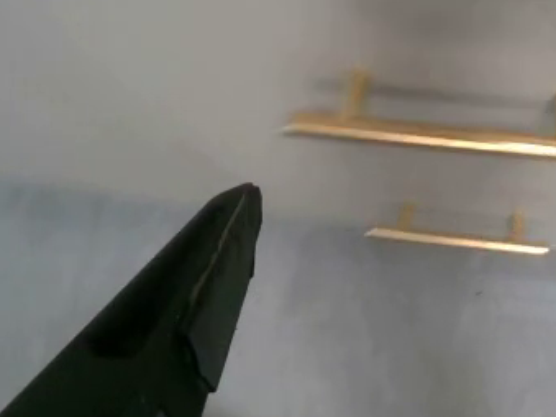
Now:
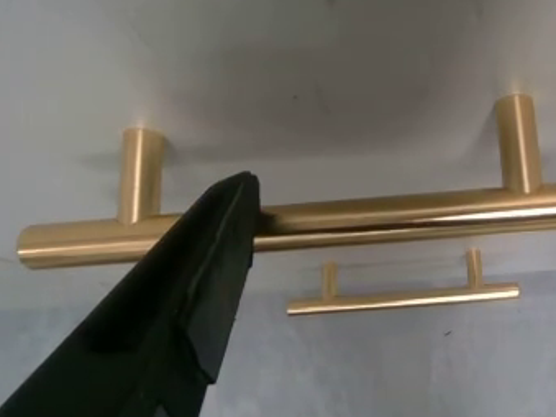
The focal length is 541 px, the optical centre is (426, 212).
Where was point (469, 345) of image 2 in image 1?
[496, 307]
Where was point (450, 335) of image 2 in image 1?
[481, 295]
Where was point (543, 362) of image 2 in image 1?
[555, 333]
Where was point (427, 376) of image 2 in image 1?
[455, 325]
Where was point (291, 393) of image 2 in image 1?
[342, 315]
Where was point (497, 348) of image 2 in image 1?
[518, 314]
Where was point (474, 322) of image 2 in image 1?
[503, 289]
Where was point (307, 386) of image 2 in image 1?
[356, 312]
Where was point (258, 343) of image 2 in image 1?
[323, 270]
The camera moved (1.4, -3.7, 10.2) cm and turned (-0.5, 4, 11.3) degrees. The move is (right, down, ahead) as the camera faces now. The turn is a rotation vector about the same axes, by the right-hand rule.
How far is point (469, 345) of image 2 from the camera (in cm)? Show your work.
In image 1: (496, 307)
Lens distortion: small
Without the rotation = (496, 307) rotated by (0.5, -4, -11.3) degrees = (475, 290)
Disparity in y = 290 − 345 = -55 px
Pixels from centre = 290 − 212 = 78 px
Depth = (focal length × move down − pixels from centre × move ahead) / disparity = (541 × (-3.7) − 78 × 10.2) / (-55) = (-2001.7 − 795.6) / (-55) = -2797.3 / (-55) = 50.9 cm
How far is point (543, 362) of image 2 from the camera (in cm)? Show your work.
In image 1: (555, 333)
Lens distortion: small
Without the rotation = (555, 333) rotated by (0.5, -4, -11.3) degrees = (536, 303)
Disparity in y = 303 − 362 = -59 px
Pixels from centre = 303 − 212 = 91 px
Depth = (focal length × move down − pixels from centre × move ahead) / disparity = (541 × (-3.7) − 91 × 10.2) / (-59) = (-2001.7 − 928.2) / (-59) = -2929.9 / (-59) = 49.7 cm
